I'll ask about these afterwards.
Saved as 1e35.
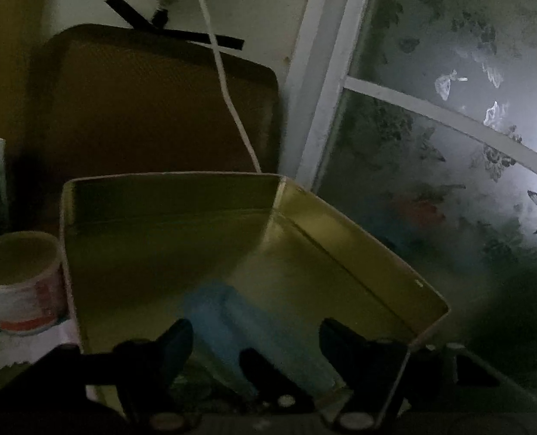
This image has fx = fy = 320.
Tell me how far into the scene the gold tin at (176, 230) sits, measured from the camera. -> Approximately 14.3 inches.
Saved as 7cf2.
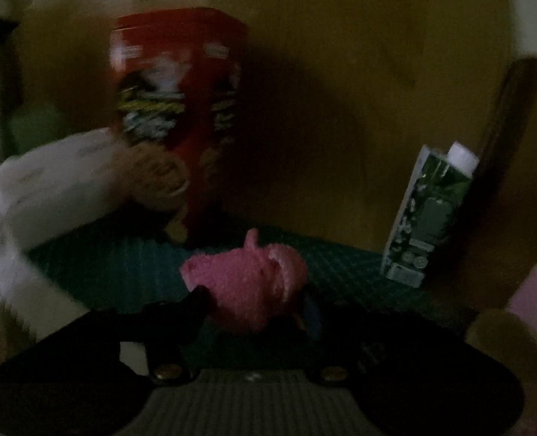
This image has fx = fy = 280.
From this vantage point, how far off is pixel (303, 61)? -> Approximately 8.7 inches.
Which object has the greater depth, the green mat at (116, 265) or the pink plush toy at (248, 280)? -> The green mat.
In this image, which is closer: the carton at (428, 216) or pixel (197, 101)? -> Pixel (197, 101).
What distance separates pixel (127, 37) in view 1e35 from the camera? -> Approximately 12.3 inches.
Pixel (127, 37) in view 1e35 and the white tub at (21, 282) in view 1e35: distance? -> Approximately 11.7 inches.
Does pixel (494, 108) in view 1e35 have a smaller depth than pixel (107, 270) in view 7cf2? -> No.
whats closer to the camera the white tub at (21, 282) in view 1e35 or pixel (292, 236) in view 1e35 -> The white tub at (21, 282) in view 1e35.
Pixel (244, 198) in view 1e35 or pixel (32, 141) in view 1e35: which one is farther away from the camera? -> Pixel (244, 198) in view 1e35.
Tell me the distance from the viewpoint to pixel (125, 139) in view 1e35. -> Approximately 14.1 inches.
